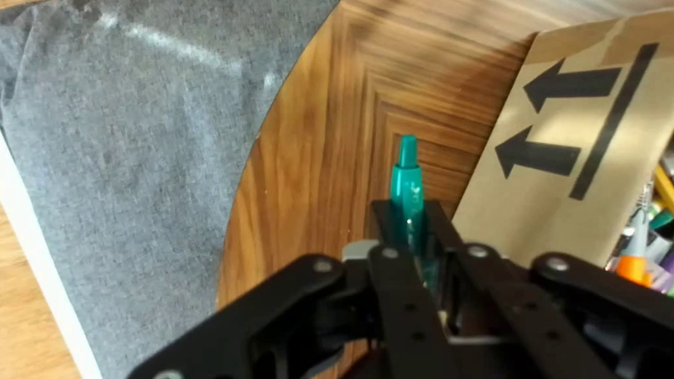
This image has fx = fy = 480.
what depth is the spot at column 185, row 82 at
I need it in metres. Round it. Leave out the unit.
0.68
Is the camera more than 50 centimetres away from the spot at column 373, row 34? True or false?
false
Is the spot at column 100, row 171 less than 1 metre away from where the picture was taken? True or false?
true
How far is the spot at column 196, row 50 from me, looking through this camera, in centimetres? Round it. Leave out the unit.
68
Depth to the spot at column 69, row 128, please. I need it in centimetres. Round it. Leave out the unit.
67
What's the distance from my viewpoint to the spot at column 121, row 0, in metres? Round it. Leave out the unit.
0.70
